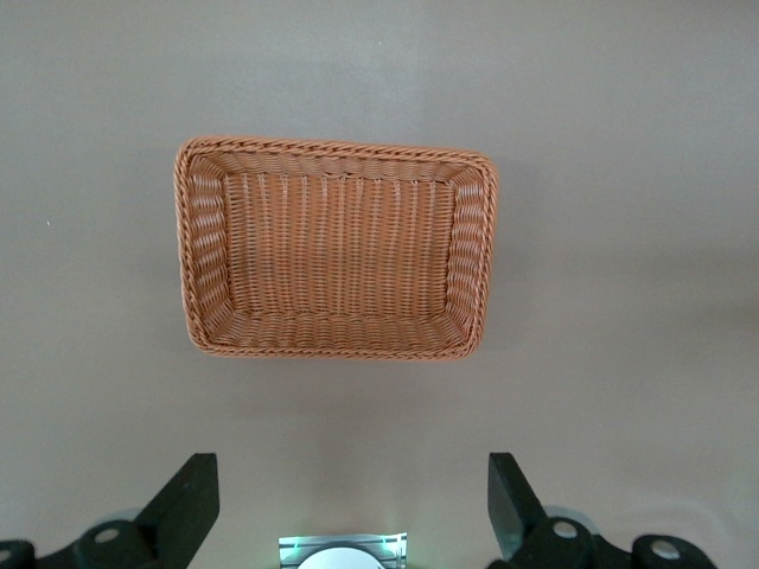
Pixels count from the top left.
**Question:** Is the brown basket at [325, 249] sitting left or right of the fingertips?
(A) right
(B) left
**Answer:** B

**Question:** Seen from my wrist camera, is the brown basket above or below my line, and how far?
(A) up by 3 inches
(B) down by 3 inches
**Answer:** A

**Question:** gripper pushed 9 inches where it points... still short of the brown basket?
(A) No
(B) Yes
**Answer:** B

